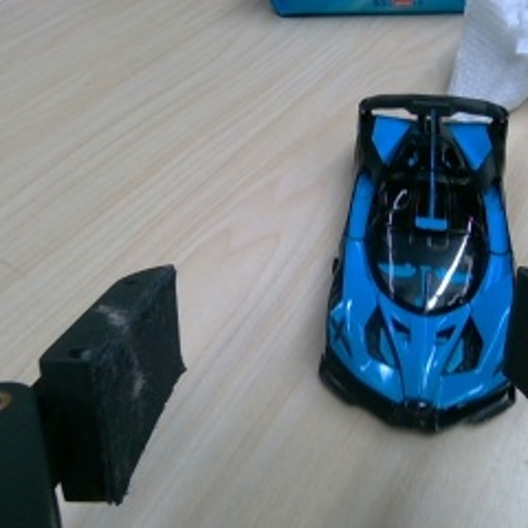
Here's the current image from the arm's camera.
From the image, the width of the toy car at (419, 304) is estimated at 6.5 cm.
